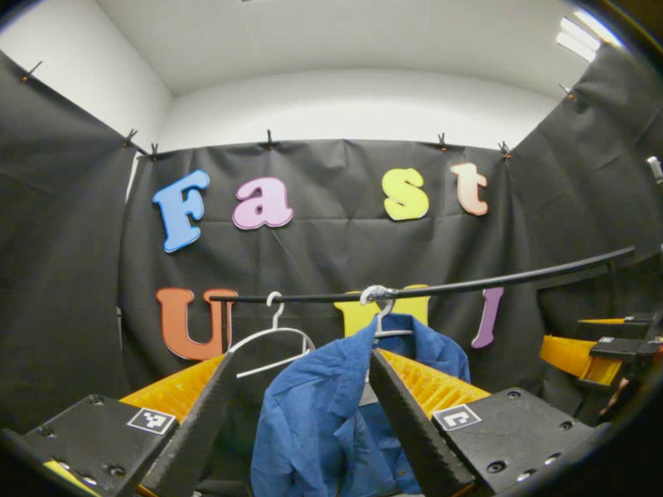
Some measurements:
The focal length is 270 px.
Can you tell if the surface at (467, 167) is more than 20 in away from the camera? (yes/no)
Yes.
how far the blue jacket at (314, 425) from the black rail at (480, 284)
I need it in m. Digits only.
0.337
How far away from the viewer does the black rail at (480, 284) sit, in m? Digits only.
0.336
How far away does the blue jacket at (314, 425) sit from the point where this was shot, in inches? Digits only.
12.4
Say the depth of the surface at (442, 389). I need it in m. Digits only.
0.098
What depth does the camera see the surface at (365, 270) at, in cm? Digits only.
85.8
